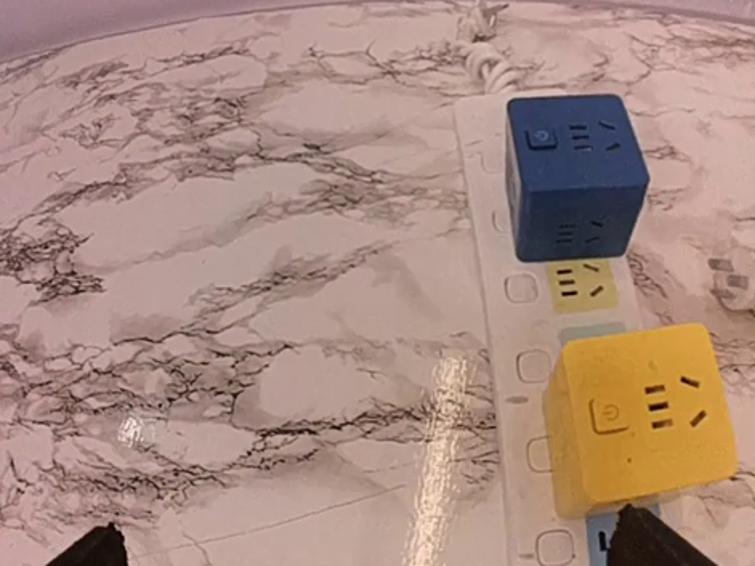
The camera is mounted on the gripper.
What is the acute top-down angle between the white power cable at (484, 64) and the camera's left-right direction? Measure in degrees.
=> 84
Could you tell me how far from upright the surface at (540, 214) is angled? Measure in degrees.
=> 1
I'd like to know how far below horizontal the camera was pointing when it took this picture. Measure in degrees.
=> 58
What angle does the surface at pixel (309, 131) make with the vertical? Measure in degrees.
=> 90
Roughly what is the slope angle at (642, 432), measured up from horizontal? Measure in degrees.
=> 2
